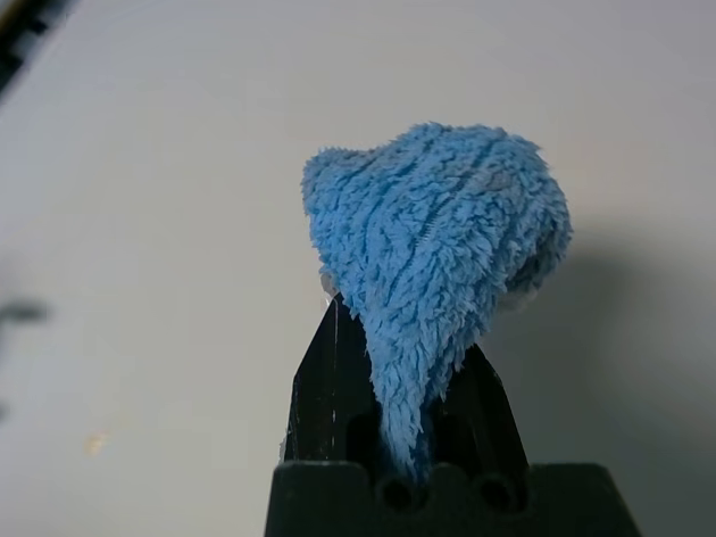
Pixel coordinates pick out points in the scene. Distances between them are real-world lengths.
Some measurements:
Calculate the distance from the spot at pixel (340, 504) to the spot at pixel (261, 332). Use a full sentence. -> From the spot at pixel (340, 504) to the spot at pixel (261, 332) it is 234 millimetres.
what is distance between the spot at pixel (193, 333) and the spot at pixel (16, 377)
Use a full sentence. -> Going straight from the spot at pixel (193, 333) to the spot at pixel (16, 377) covers 219 millimetres.
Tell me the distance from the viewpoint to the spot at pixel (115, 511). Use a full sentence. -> Measured from the camera, the spot at pixel (115, 511) is 276 millimetres away.
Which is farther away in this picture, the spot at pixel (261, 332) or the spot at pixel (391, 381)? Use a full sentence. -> Of the spot at pixel (261, 332) and the spot at pixel (391, 381), the more distant from the viewpoint is the spot at pixel (261, 332).
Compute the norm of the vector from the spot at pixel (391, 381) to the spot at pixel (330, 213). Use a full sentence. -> As the crow flies, the spot at pixel (391, 381) to the spot at pixel (330, 213) is 43 millimetres.
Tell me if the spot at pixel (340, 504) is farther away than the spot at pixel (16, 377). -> no
